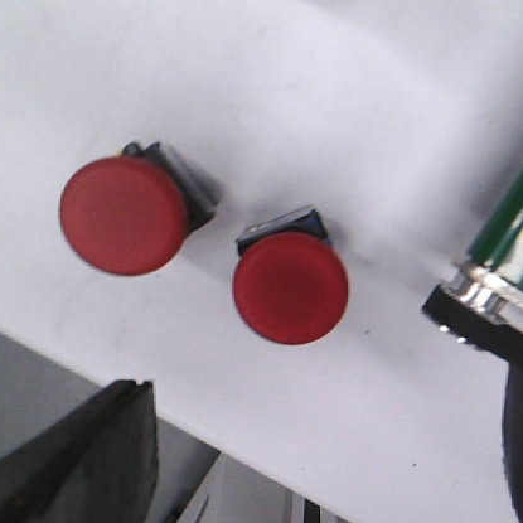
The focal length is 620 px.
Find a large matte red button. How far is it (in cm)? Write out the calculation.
Location: (290, 280)
Opposite edges: (233, 287), (348, 287)
Size in the image = 348 − 233 = 115 px
Actual size ≈ 3.7 cm
Depth = focal length × actual size ÷ size in the image = 620 × 3.7 ÷ 115 = 19.9 cm
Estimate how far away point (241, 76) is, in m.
0.254
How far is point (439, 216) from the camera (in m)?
0.272
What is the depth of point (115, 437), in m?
0.095
